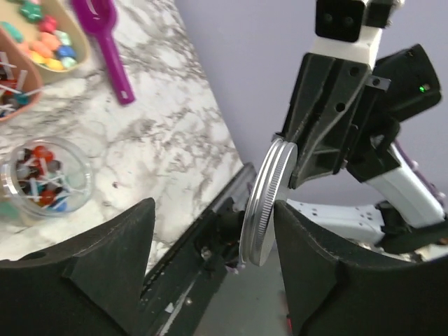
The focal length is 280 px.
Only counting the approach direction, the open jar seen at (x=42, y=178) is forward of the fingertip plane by 9.4 centimetres.
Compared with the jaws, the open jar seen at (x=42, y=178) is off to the left.
